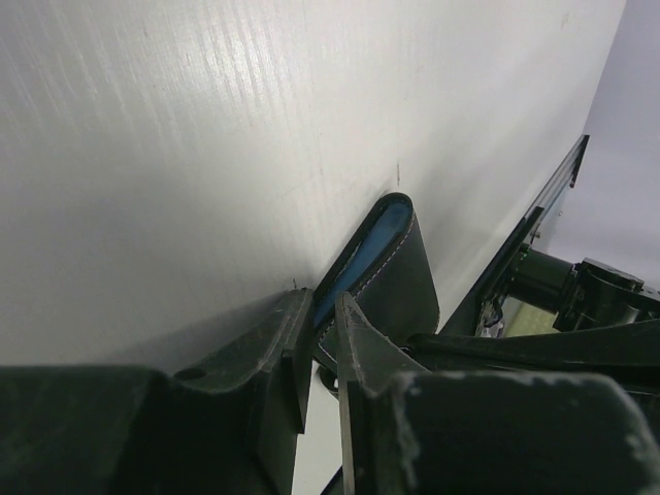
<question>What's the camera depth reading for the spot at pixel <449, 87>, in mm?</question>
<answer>about 185 millimeters</answer>
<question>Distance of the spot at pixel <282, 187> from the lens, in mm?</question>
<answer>about 121 millimeters</answer>
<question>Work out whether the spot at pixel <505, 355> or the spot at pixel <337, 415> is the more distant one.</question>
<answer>the spot at pixel <337, 415></answer>
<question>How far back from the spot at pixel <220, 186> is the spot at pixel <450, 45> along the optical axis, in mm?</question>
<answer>about 68 millimeters</answer>
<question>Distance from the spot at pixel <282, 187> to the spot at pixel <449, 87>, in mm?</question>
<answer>about 110 millimeters</answer>
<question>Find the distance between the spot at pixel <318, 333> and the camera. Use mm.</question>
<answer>about 159 millimeters</answer>
